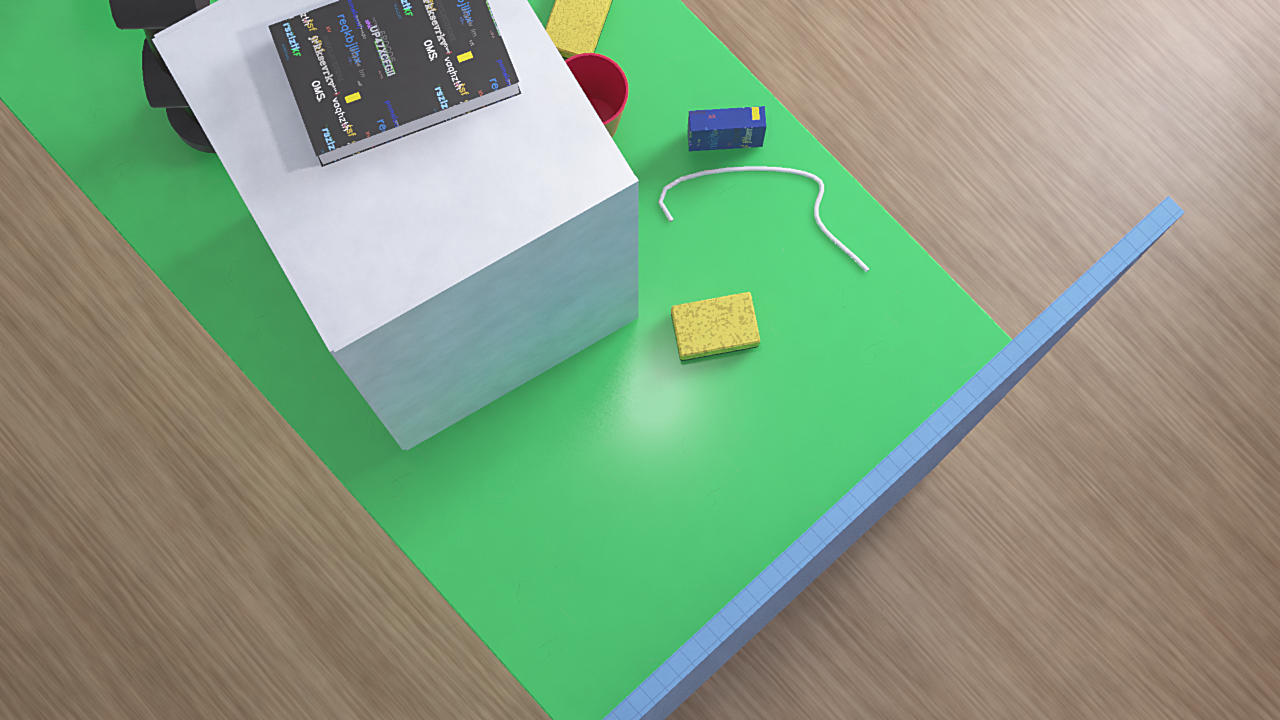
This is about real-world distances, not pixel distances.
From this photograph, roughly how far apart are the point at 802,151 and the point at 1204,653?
1209 mm

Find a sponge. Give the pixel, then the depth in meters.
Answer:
[715, 326], 2.220 meters

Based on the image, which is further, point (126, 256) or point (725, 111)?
point (126, 256)

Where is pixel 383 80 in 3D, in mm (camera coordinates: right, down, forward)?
(-229, -249, 1716)

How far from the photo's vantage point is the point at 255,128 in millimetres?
1740

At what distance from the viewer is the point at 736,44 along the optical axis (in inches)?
126.24

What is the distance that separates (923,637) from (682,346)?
3.242 feet

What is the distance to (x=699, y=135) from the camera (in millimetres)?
2239

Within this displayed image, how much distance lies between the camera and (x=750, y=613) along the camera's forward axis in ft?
5.199

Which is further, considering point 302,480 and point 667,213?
point 302,480

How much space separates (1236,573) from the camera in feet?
9.919

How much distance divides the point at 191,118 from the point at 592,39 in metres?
0.481

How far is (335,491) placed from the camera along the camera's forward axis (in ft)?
10.007

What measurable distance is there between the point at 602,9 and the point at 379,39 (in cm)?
62.4

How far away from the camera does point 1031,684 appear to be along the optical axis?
9.801 feet

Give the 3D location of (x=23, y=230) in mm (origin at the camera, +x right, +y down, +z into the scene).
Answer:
(-1006, -211, 3139)

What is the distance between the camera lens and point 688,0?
3223mm

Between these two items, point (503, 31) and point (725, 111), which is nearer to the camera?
point (503, 31)
